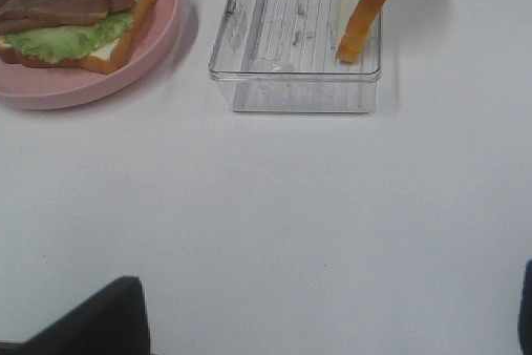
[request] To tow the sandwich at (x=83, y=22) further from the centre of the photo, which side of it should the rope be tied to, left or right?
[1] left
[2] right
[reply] 1
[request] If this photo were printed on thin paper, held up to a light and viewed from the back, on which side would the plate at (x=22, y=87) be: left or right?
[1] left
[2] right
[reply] 2
